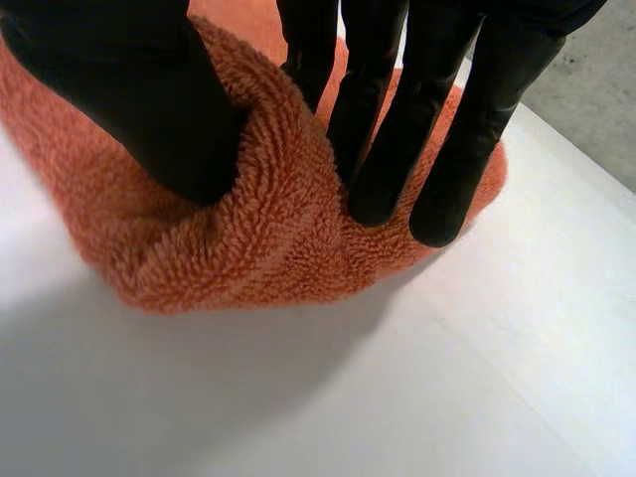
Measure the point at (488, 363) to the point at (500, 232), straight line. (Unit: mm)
About 105 millimeters apart.
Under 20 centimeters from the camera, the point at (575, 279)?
No.
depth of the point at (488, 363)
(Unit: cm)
15.5 centimeters or so.
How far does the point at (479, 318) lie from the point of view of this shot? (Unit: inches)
About 6.6 inches from the camera.
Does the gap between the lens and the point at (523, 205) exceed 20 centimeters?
Yes.
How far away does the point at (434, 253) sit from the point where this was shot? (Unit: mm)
Looks like 182 millimeters.
